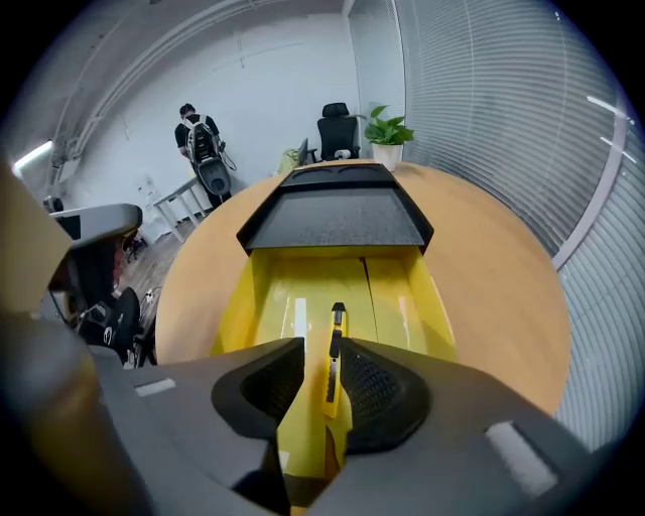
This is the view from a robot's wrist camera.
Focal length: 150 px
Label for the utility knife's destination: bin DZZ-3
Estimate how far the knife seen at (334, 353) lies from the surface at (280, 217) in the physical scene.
18.0 cm
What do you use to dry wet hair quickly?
A hair dryer
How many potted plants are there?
There is one potted plant.
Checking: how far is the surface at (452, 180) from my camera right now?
41.6 cm
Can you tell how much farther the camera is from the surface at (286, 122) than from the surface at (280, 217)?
140.6 cm
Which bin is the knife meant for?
The knife is meant for bin DZZ-3.
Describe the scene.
A gripper reaches over a round wooden table towards a yellow container with a dark lid or end section, with a yellow and black utility knife between its jaws. A potted plant stands at the far edge of the table, with a black office chair behind it. A person wearing a backpack-like device stands near a white wall, and slatted blinds line the right side.
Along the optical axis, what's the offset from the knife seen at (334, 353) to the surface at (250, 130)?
149.6 cm
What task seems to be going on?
The gripper seems to be picking up or putting down a utility knife at an open container.
